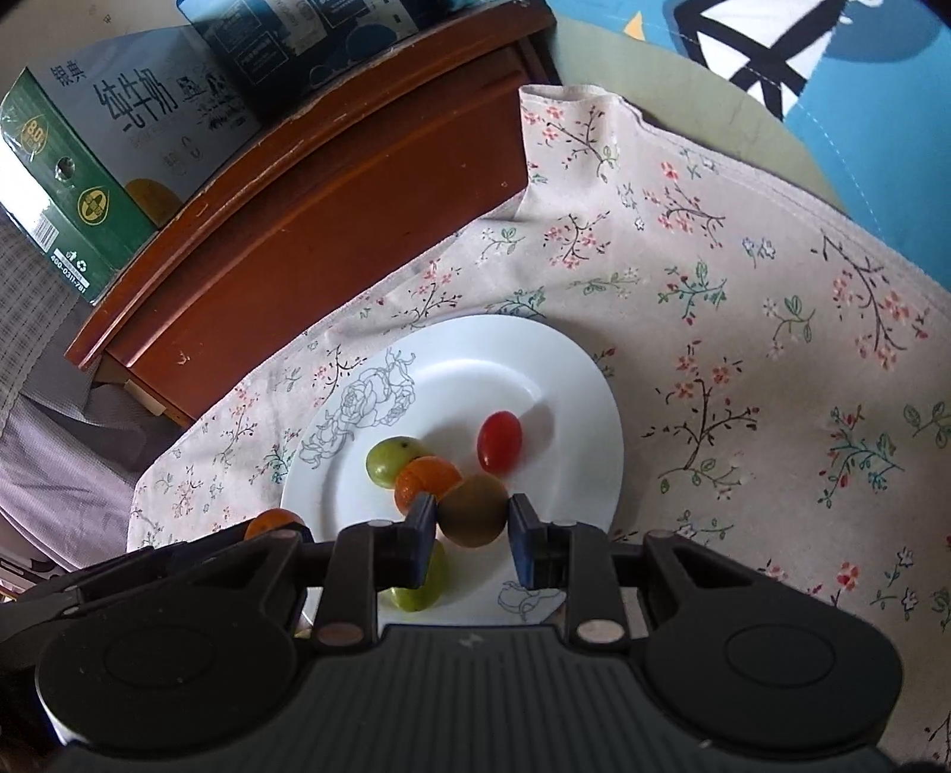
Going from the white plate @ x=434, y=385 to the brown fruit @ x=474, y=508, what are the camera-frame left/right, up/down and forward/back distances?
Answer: right 0.023 m, down 0.044 m, back 0.135 m
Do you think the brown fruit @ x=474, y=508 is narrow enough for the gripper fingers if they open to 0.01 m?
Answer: no
